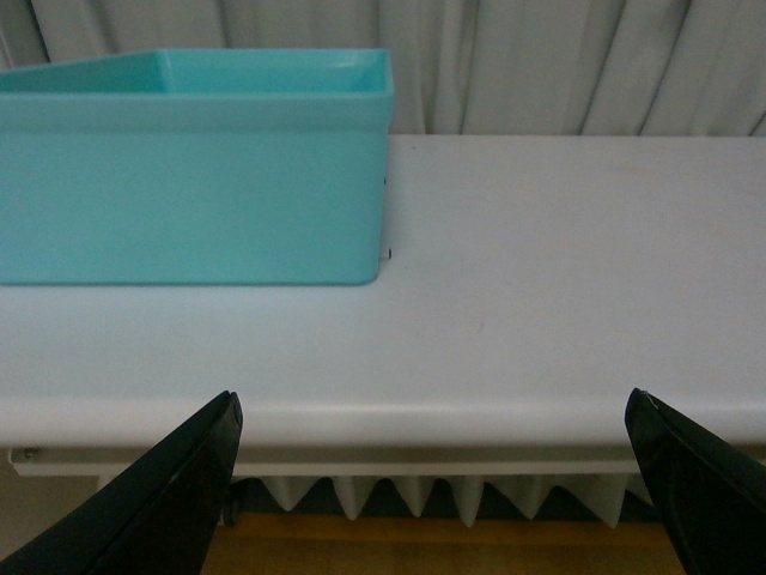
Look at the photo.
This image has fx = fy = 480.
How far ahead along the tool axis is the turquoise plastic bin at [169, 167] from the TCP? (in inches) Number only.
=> 7.3
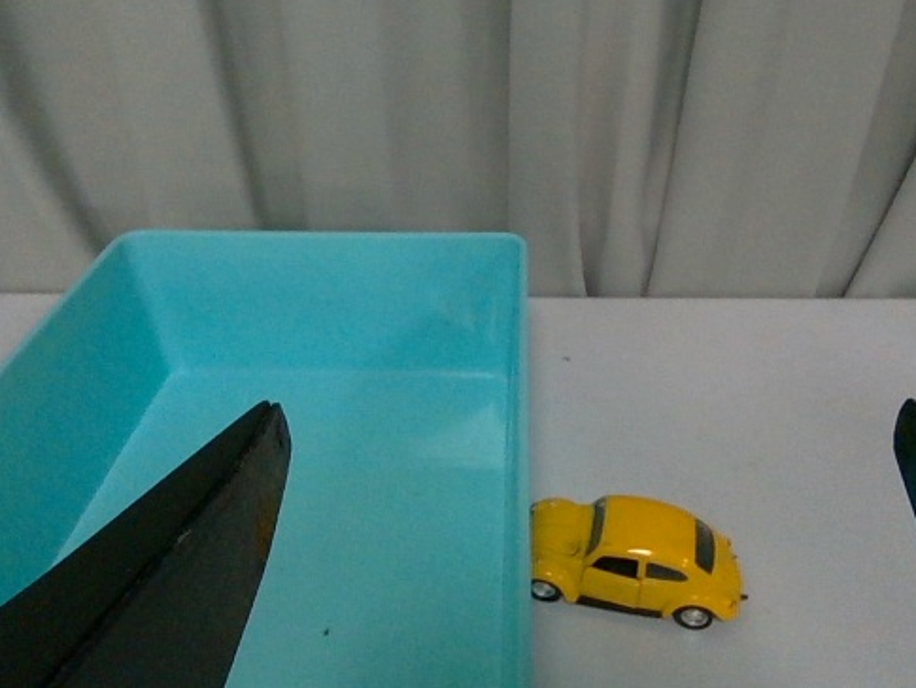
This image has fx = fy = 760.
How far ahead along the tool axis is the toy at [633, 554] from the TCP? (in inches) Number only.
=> 5.7
